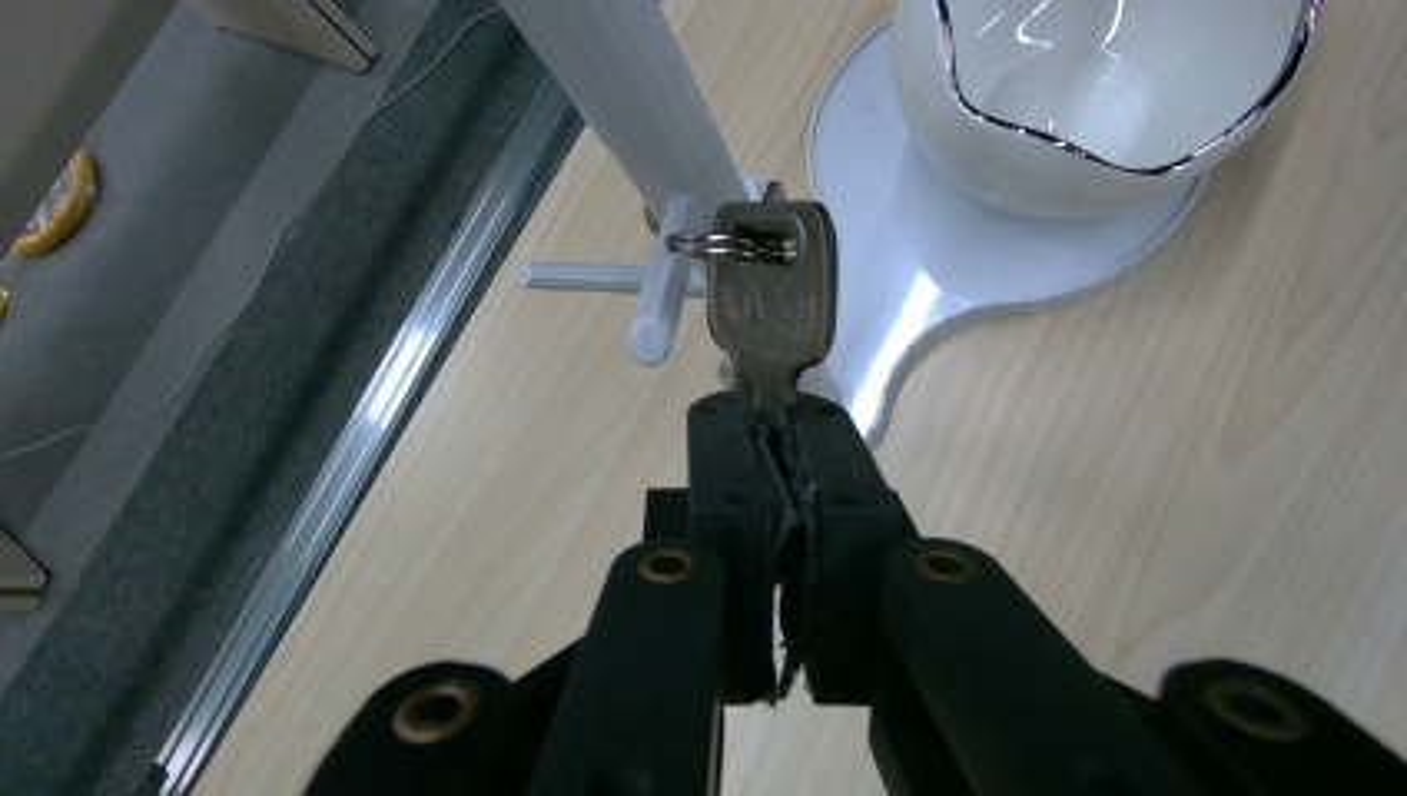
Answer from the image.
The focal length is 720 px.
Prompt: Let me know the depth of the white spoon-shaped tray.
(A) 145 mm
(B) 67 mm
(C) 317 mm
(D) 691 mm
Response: (C)

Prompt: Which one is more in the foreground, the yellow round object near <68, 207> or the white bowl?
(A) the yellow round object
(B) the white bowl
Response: (B)

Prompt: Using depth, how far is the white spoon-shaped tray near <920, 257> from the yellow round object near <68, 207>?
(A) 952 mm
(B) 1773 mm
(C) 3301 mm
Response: (B)

